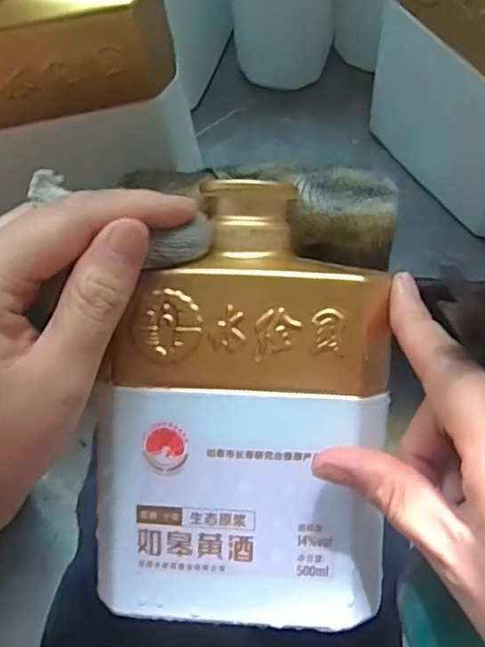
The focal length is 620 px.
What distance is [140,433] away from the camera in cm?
23.9

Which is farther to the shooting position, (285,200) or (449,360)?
(285,200)

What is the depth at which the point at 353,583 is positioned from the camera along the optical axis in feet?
0.76

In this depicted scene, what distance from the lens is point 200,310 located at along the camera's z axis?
0.749 feet

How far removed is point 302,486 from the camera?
23.0cm

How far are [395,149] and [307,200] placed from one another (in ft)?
0.39

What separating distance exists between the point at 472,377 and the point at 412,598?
0.08 m

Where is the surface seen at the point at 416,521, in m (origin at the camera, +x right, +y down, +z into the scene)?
(0.057, 0.064, 0.199)

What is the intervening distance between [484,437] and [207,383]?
10.1 centimetres

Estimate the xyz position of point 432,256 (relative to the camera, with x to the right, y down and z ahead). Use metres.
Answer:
(0.100, -0.035, 0.319)

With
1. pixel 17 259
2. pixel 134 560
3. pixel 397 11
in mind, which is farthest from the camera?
pixel 397 11

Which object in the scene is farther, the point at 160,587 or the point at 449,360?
the point at 160,587

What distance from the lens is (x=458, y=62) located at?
0.25m

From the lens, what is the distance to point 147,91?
25.6cm

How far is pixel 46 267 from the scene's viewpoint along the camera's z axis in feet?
0.66

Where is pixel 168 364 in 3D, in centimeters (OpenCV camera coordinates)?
(-2.7, 1.5, 23.3)

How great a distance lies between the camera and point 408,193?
0.33 metres

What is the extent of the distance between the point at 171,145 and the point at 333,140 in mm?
119

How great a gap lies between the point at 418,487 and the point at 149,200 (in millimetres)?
132

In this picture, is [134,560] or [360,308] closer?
[360,308]

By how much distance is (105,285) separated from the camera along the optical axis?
203mm

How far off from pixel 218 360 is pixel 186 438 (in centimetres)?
3.2

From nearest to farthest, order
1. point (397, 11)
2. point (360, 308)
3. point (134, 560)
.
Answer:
point (360, 308)
point (134, 560)
point (397, 11)
